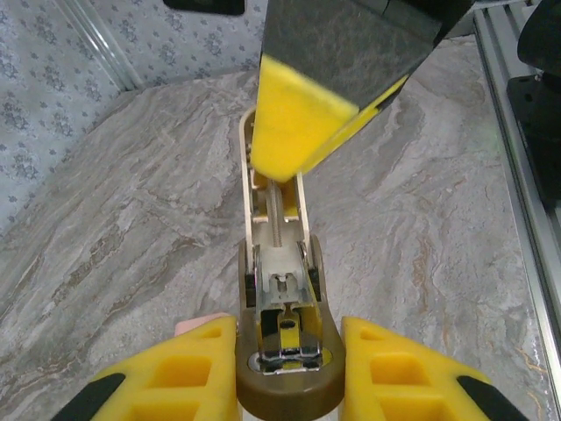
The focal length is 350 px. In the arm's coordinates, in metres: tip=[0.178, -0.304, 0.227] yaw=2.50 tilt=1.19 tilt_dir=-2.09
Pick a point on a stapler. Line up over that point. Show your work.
Stapler: pixel (279, 263)
Spot straight below the gripper: (289, 340)
Error right in the picture ≈ -0.002 m
Error up in the picture ≈ 0.022 m
Picture right, in the arm's axes = (cos(yaw), sin(yaw)) = (cos(2.50), sin(2.50)) = (-0.801, 0.598)
Picture up, in the arm's axes = (-sin(yaw), cos(yaw)) = (-0.598, -0.801)
Move = error right × picture right + error up × picture up = -0.002 × (-0.801, 0.598) + 0.022 × (-0.598, -0.801) = (-0.012, -0.019) m
Goal = tip + move = (0.178, -0.304) + (-0.012, -0.019) = (0.166, -0.323) m
Length of the move = √((-0.012)² + (-0.019)²) = 0.022 m
Lined up before moving (within 0.02 m)? 0.022 ≥ 0.02, so no
